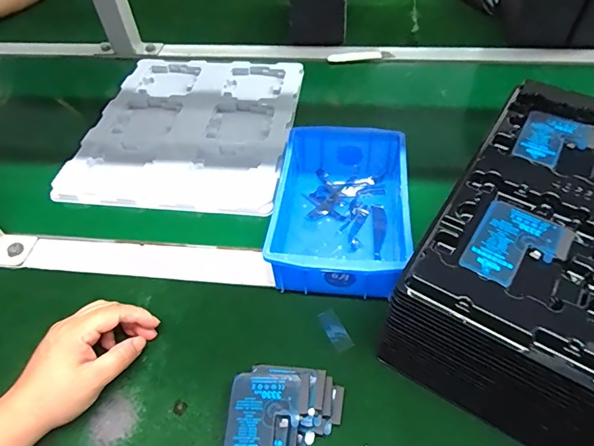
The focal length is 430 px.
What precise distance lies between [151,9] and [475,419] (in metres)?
1.011

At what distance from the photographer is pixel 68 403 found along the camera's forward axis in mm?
322

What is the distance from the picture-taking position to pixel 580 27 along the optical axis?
27.25 inches

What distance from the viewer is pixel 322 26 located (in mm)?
743

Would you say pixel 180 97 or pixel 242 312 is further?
pixel 180 97

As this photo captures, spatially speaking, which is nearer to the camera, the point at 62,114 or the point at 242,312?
the point at 242,312

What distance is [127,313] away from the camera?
0.369 metres

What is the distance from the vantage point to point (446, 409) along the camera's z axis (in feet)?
1.141

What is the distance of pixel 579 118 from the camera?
403mm

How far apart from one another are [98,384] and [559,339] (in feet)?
1.080

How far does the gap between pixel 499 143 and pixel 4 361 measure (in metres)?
0.490

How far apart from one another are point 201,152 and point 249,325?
269mm

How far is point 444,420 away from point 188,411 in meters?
0.210

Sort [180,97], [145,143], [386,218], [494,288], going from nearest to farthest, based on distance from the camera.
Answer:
[494,288], [386,218], [145,143], [180,97]

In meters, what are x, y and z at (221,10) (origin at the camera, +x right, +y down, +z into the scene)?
(-0.180, -0.509, 1.022)

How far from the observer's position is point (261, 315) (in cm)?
41.0

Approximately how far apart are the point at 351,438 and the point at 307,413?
0.045m

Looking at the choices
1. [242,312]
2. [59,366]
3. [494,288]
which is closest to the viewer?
[494,288]

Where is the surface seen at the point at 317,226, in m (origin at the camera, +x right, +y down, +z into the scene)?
(0.022, 0.004, 0.474)

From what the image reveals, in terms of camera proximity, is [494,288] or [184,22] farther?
[184,22]

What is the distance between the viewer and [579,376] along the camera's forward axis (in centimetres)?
25.6

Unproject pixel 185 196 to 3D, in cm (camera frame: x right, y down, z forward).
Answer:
(-13.4, -3.2, 51.1)

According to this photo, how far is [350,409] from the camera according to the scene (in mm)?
352
